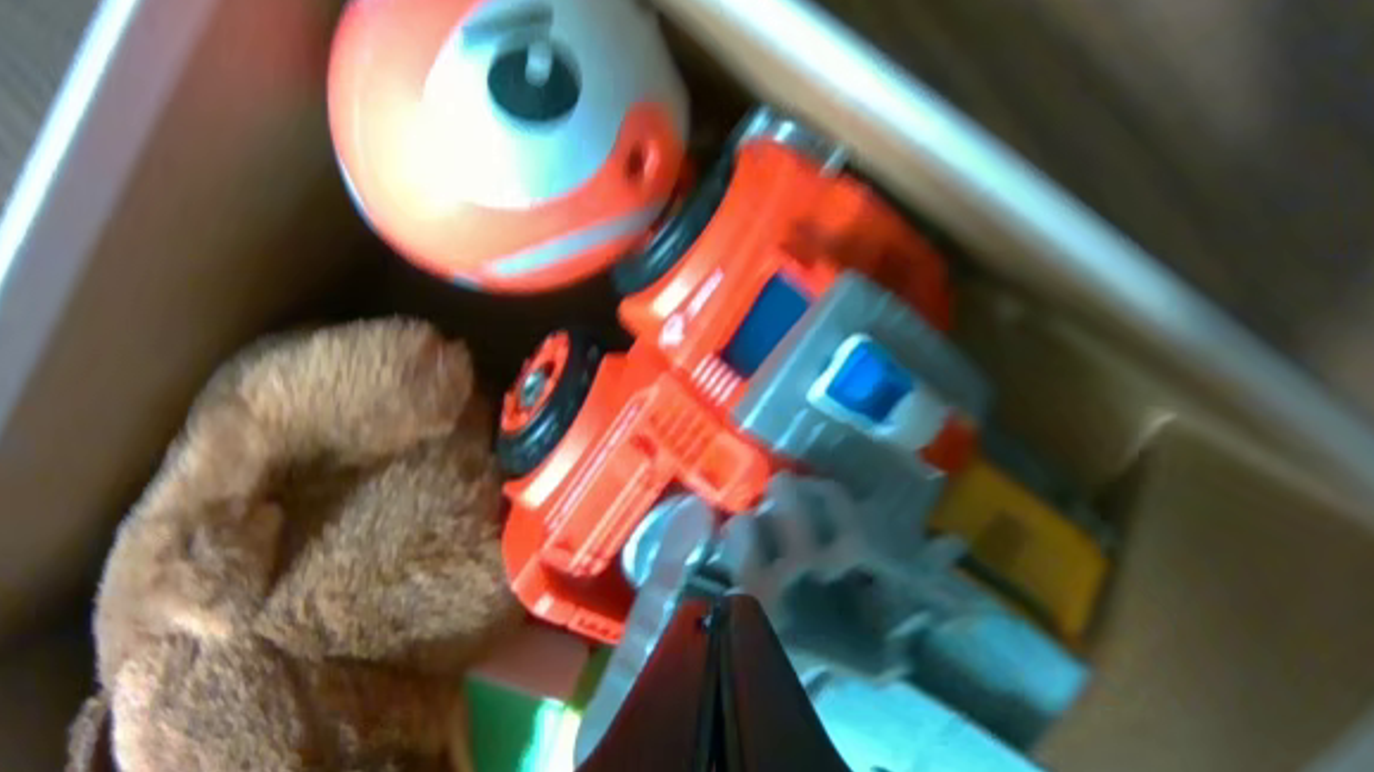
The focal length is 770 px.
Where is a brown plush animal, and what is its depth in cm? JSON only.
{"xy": [305, 602], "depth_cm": 13.0}
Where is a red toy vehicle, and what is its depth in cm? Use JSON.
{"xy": [621, 435], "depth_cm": 13.1}
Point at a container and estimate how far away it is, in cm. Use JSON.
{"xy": [1282, 690], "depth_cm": 11.3}
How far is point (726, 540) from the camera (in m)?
0.115
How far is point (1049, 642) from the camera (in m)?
0.129
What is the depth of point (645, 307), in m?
0.132
